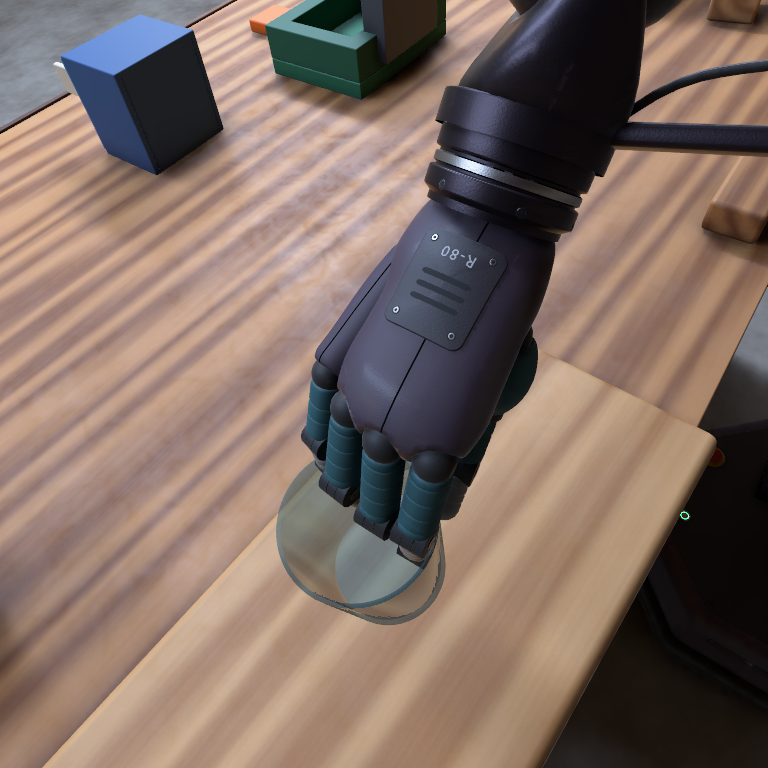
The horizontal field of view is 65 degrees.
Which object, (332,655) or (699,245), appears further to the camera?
(699,245)

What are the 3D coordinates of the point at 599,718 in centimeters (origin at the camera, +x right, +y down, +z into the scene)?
(42.2, 65.5, 117.9)

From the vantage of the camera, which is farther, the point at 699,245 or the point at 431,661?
the point at 699,245

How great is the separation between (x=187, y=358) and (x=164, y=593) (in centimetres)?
24.7

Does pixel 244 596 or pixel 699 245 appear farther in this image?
pixel 699 245

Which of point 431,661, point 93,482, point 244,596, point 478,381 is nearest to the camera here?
point 478,381

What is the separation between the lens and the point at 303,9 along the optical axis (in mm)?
954

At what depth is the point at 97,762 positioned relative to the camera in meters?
0.396

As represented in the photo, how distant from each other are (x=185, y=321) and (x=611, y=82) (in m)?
0.562

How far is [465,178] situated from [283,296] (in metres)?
0.492

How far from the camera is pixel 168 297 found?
691 mm

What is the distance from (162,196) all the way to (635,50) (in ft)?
2.447

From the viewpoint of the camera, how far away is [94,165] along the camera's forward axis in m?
0.868

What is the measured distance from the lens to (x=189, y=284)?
70.2cm

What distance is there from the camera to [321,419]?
0.846ft

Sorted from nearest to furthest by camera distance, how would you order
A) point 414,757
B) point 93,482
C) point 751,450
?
point 414,757 → point 93,482 → point 751,450

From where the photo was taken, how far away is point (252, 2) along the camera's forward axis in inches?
46.06

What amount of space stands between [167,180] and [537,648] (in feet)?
2.436

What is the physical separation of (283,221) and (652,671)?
44.60 inches

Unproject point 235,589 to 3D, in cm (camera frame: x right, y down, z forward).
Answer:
(-11.3, 15.6, 45.7)

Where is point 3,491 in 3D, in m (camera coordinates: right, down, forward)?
(-0.350, 0.099, 0.554)

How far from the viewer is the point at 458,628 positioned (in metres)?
0.428

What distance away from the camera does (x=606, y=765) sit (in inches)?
44.60
